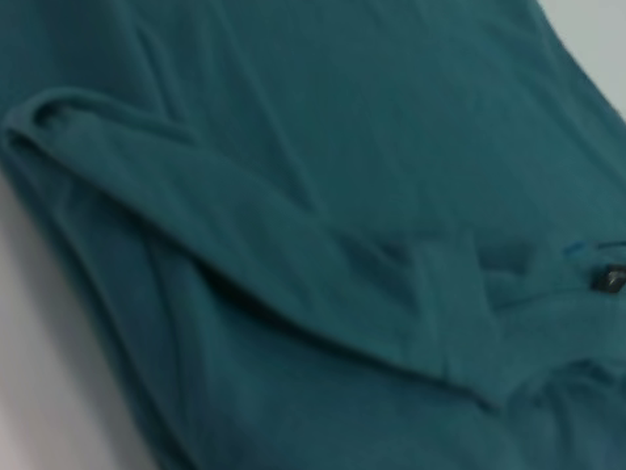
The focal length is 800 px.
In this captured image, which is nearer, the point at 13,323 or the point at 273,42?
the point at 13,323

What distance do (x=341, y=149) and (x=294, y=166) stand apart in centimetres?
3.9

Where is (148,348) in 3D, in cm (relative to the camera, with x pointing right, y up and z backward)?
(-4.8, -3.3, -23.3)

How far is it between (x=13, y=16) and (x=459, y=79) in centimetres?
27.6

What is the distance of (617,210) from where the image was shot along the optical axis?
0.493 meters

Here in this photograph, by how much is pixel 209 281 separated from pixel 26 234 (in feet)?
0.194

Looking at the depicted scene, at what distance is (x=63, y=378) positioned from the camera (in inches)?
8.82

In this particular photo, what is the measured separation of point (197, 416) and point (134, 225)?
2.63 inches

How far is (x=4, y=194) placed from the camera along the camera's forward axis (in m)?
0.252

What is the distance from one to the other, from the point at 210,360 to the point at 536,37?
0.458 metres

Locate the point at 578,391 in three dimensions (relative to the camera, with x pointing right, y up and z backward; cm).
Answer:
(11.1, -6.6, -34.1)

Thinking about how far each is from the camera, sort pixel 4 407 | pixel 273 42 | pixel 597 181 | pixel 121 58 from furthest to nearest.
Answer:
pixel 597 181 → pixel 273 42 → pixel 121 58 → pixel 4 407

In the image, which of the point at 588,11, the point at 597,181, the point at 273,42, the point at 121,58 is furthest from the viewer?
the point at 588,11

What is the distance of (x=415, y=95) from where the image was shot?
1.467ft

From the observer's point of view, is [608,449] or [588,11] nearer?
[608,449]

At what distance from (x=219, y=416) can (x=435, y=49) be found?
336mm

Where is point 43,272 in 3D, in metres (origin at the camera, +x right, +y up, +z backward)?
(-0.082, -0.011, -0.243)

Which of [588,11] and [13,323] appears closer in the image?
[13,323]

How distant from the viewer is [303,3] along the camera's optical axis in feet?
1.458

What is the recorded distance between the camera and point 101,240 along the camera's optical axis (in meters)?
0.247

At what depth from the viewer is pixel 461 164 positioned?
424 mm

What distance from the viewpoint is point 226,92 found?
350 millimetres

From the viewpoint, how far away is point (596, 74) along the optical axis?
649mm
